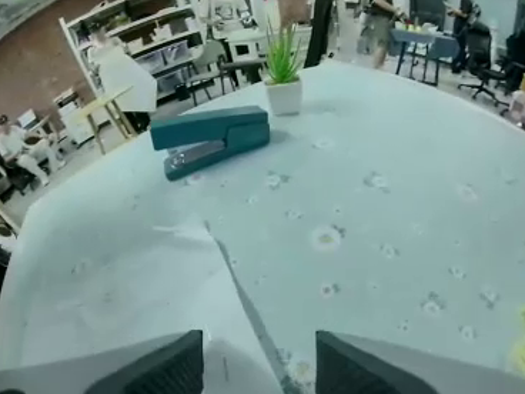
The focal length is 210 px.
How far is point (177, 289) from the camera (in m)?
0.15
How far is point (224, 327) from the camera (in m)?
0.12
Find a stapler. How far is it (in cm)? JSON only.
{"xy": [204, 139], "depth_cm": 21.6}
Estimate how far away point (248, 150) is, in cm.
24.3
